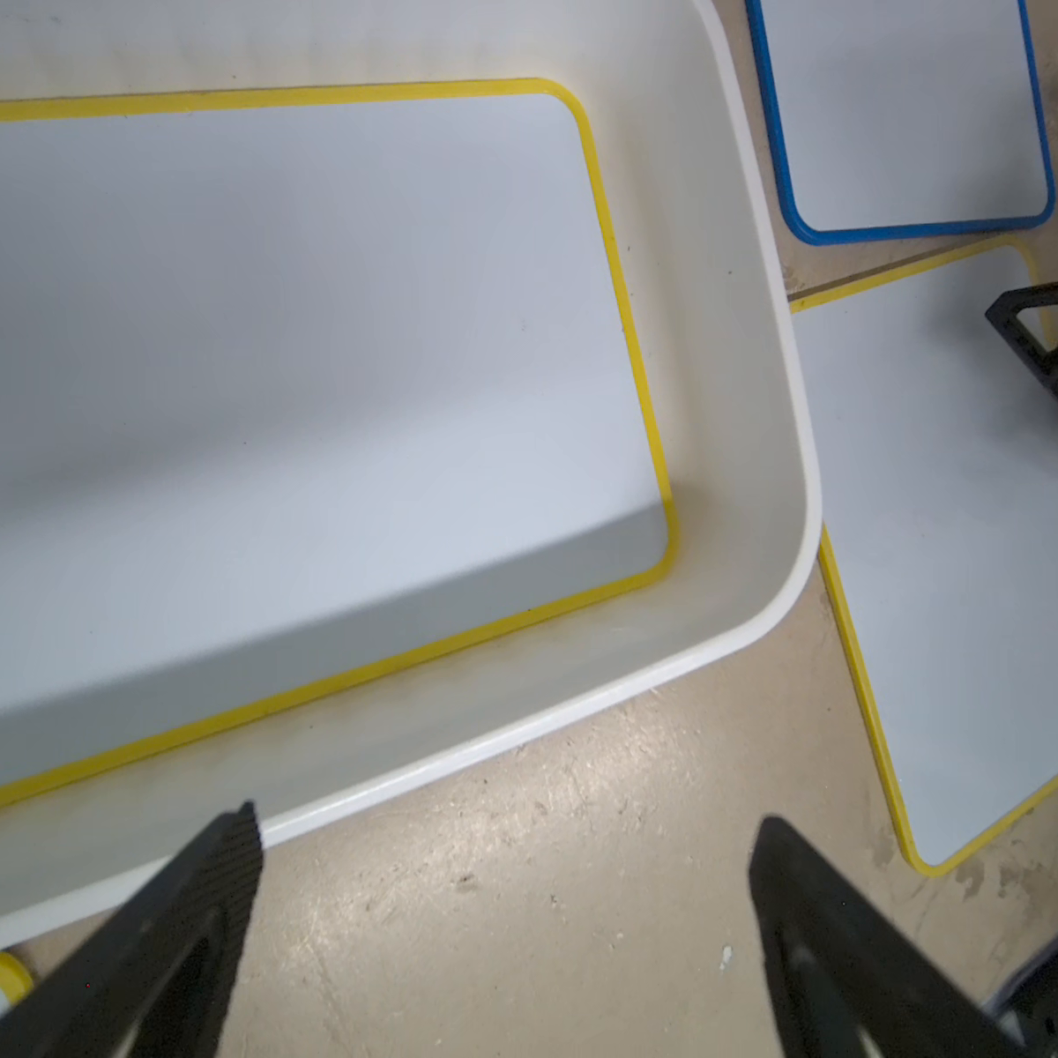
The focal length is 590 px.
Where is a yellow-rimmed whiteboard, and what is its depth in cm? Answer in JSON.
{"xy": [966, 563], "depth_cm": 33.6}
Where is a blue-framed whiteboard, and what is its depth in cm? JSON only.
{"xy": [901, 85], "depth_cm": 32.9}
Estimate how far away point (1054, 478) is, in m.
0.36
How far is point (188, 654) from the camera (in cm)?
21.8
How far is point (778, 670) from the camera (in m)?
0.30
